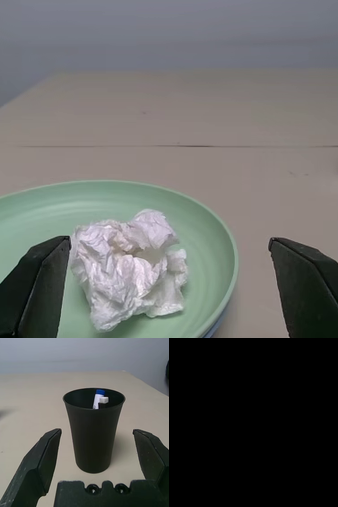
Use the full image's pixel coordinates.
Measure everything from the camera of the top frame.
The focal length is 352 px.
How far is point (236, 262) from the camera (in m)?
0.182
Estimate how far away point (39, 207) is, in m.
0.275
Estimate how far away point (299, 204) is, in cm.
30.0
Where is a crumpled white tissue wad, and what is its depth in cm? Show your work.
Location: (126, 277)
Endpoints: (117, 221), (142, 313)
Apparent size = sqrt((142 - 117)**2 + (313 - 221)**2) = 95 px
True size ~ 4.5 cm
Depth = focal length * true size / apparent size = 352 * 4.5 / 95 = 16.7 cm
